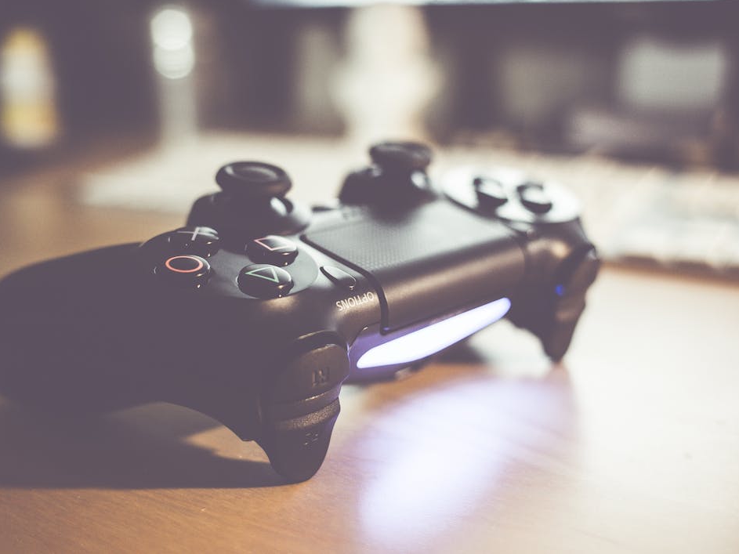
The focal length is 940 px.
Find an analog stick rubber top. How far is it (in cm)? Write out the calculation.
Location: (253, 180)
Edge pixels: (216, 177), (291, 183)
Span in the image = √((291 - 216)² + (183 - 177)²) = 75 px
Physical span ≈ 1.9 cm
Distance from the camera = focal length × physical span / span in the image = 940 × 1.9 / 75 = 23.8 cm
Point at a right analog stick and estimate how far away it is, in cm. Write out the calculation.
Location: (400, 156)
Edge pixels: (370, 155), (431, 157)
Span in the image = √((431 - 370)² + (157 - 155)²) = 61 px
Physical span ≈ 1.7 cm
Distance from the camera = focal length × physical span / span in the image = 940 × 1.7 / 61 = 26.2 cm
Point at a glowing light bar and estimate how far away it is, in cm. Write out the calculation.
Location: (434, 337)
Edge pixels: (357, 367), (510, 305)
Span in the image = √((510 - 357)² + (367 - 305)²) = 165 px
Physical span ≈ 4.0 cm
Distance from the camera = focal length × physical span / span in the image = 940 × 4.0 / 165 = 22.8 cm
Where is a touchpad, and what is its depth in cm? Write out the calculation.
Location: (425, 256)
Edge pixels: (305, 240), (523, 266)
Span in the image = √((523 - 305)² + (266 - 240)²) = 220 px
Physical span ≈ 5.5 cm
Distance from the camera = focal length × physical span / span in the image = 940 × 5.5 / 220 = 23.5 cm
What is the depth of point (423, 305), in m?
0.219
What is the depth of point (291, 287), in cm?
20.2
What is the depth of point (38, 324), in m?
0.217
